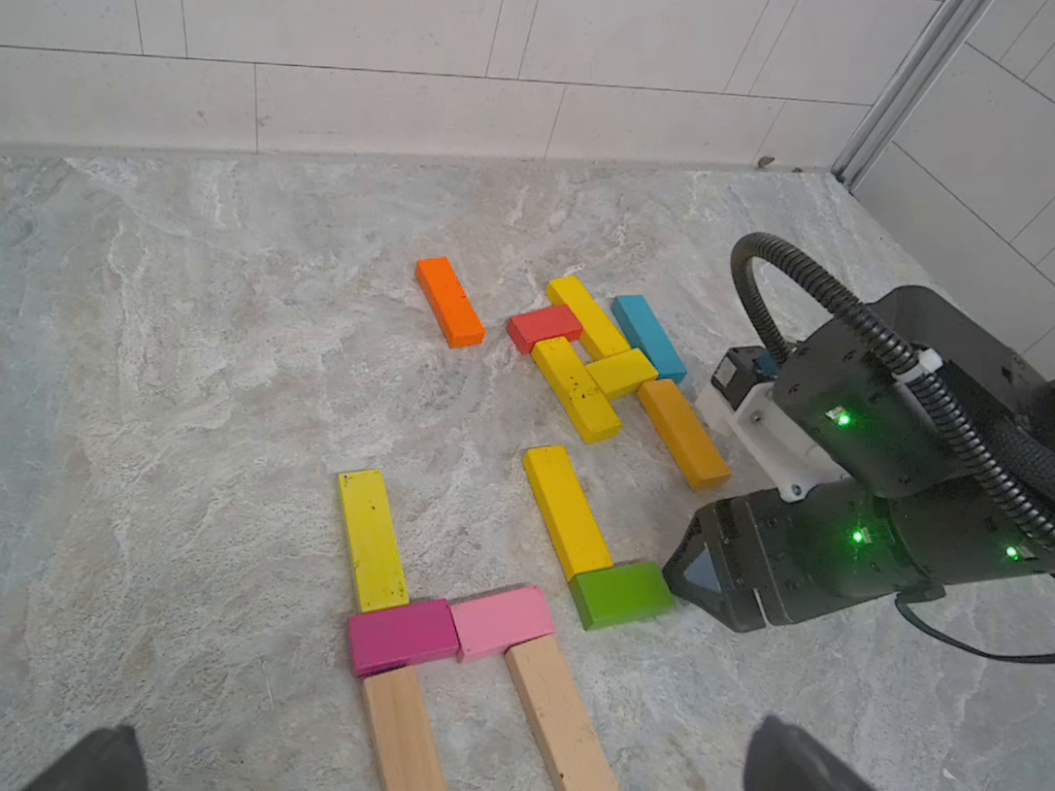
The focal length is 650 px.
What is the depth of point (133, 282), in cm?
49.0
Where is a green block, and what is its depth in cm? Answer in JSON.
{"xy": [614, 596], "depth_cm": 40.2}
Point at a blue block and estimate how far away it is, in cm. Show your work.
Pixel: (634, 313)
Endpoints: (622, 296), (673, 381)
Size in the image = sqrt((673 - 622)**2 + (381 - 296)**2) = 99 px
Actual size ~ 8.7 cm
Depth = focal length * actual size / size in the image = 650 * 8.7 / 99 = 57.1 cm
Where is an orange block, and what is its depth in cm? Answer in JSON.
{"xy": [440, 280], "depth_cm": 54.8}
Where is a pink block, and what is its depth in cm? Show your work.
Pixel: (498, 620)
Endpoints: (457, 633), (549, 610)
Size in the image = sqrt((549 - 457)**2 + (633 - 610)**2) = 95 px
Actual size ~ 5.7 cm
Depth = focal length * actual size / size in the image = 650 * 5.7 / 95 = 39.0 cm
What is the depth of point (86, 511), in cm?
37.7
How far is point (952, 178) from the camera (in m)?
0.77
